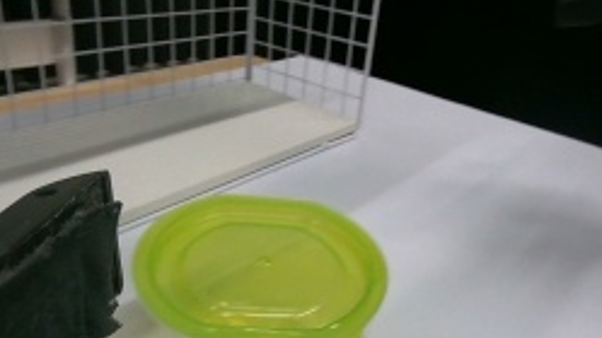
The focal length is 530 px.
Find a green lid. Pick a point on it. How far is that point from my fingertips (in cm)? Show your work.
Where the fingertips would meet: at (366, 211), depth ≈ 11.4 cm
Green lid: at (259, 269), depth ≈ 22.1 cm
Forward = object depth - fingertip depth = 22.1 - 11.4 = 10.7 cm
Right of the fingertips ≈ -3.6 cm
Down from the fingertips ≈ 3.1 cm
Total distance = sqrt(forward^2 + right^2 + down^2) = sqrt(10.7^2 + (-3.6)^2 + 3.1^2) = 11.7 cm
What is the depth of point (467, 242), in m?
0.372
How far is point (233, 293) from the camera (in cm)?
20.5
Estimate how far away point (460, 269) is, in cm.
34.0
